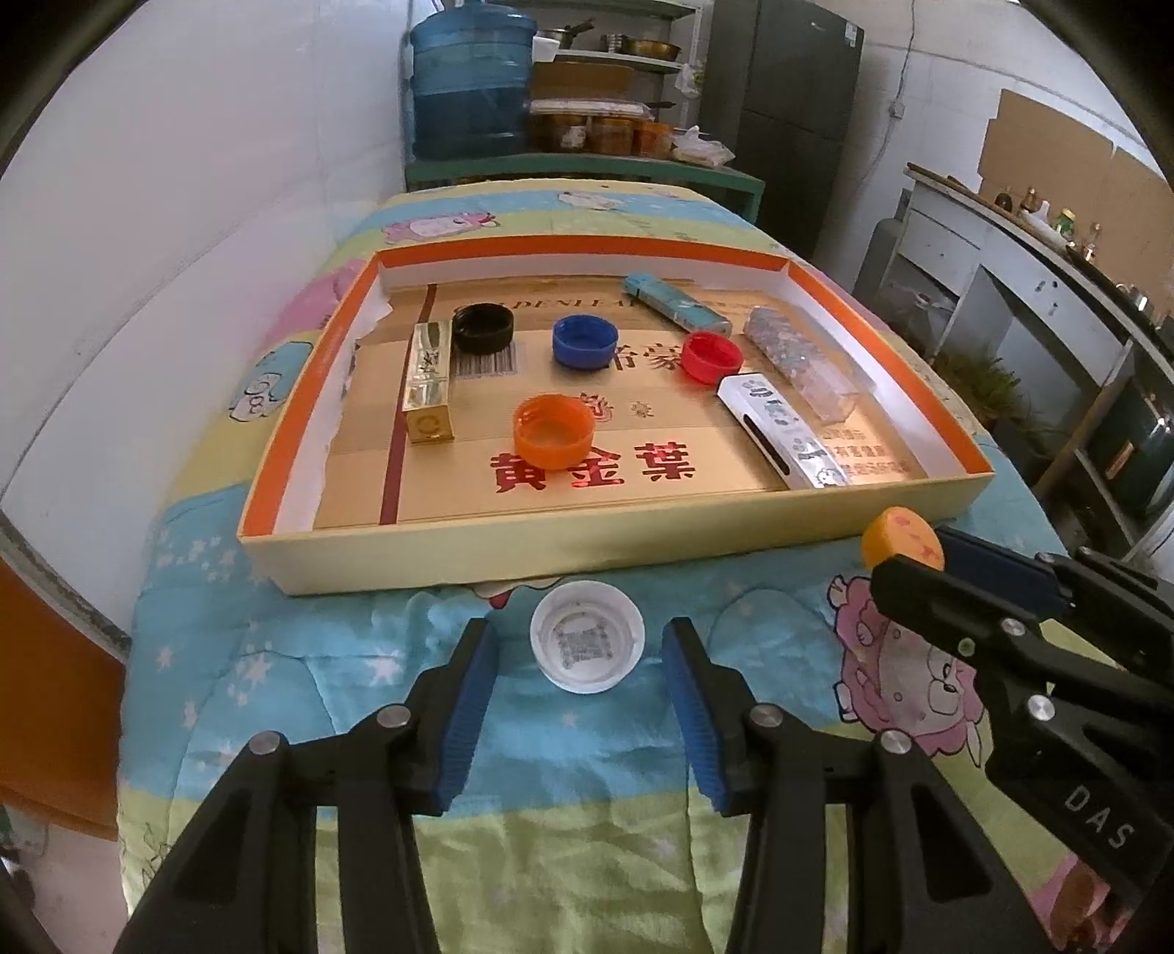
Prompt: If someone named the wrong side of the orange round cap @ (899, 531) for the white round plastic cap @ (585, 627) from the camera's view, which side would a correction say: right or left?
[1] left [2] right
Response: 1

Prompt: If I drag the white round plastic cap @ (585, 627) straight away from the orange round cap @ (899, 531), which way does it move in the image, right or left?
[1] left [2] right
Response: 1

